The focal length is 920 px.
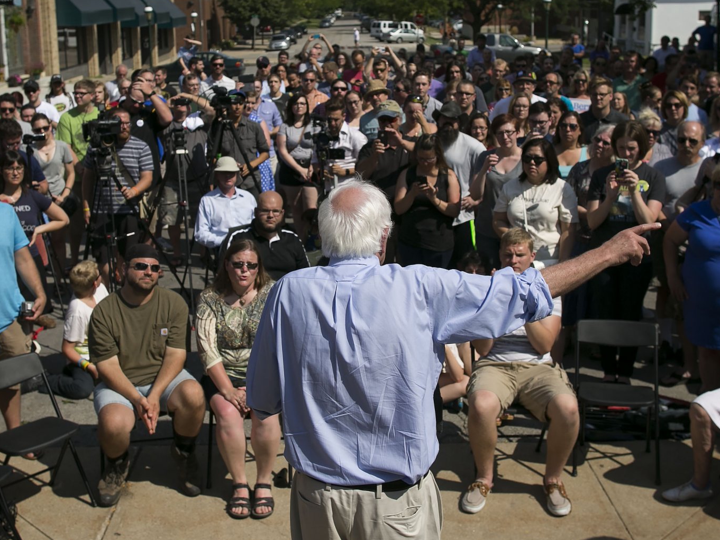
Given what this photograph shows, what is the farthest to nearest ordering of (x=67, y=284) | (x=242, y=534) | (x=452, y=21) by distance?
(x=452, y=21)
(x=67, y=284)
(x=242, y=534)

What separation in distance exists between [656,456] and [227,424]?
230 cm

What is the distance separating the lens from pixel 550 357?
17.2 feet

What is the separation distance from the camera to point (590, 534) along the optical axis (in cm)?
459

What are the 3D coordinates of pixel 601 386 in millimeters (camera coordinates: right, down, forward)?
(1392, 670, 5396)

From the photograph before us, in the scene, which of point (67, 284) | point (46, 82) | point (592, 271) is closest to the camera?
point (592, 271)

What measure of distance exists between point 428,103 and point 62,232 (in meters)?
4.15

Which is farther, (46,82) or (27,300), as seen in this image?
(46,82)

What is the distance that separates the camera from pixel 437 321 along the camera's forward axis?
2830 millimetres

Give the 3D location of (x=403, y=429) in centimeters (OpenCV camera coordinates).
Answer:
(13, 47, 279)

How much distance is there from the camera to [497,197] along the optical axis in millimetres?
6617

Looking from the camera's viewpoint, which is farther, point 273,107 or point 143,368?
point 273,107

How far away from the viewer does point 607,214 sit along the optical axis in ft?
19.6

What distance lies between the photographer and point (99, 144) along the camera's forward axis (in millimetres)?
7318

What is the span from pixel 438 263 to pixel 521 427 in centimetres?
135

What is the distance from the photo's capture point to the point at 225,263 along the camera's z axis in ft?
16.7

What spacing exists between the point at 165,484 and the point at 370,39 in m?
64.3

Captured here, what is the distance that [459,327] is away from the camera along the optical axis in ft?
9.25

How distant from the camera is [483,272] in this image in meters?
5.64

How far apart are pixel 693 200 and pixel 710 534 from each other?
246 cm

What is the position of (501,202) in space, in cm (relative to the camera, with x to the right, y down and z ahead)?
(96, -46, 626)

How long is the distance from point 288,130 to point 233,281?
13.8ft

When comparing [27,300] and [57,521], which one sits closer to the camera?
[57,521]
